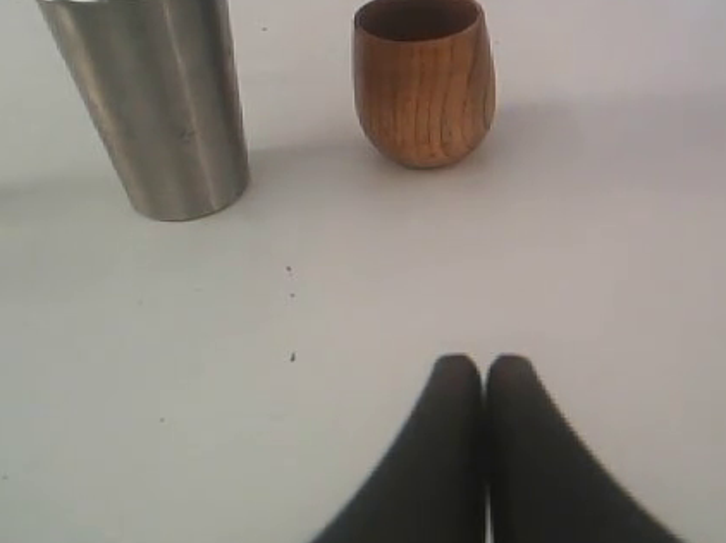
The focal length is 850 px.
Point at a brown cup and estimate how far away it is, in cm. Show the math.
Pixel: (422, 78)
Endpoints: (354, 84), (495, 75)
Span in the image = sqrt((495 - 354)^2 + (84 - 75)^2) = 141 px
True span: about 7.7 cm
Depth = focal length * true span / span in the image = 850 * 7.7 / 141 = 46.4 cm
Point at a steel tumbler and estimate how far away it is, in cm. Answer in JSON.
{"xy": [143, 74], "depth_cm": 38.2}
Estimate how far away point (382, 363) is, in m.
0.361
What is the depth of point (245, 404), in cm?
34.5
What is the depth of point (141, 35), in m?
0.369
